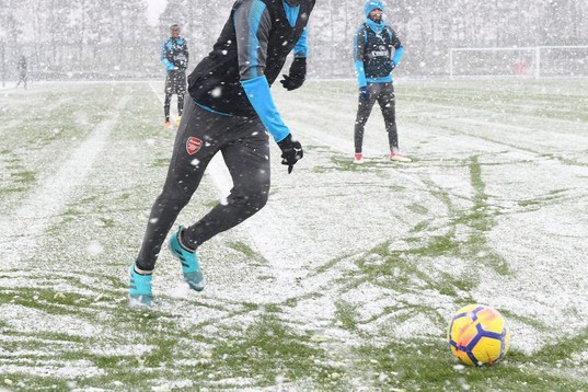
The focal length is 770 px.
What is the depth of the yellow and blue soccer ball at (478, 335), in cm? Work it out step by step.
Endpoints: (478, 304), (478, 366)
True span ≈ 25.3 cm
Span in pixels = 366 - 304 = 62 px
Depth = focal length · true span / span in pixels = 770 · 25.3 / 62 = 314.2 cm
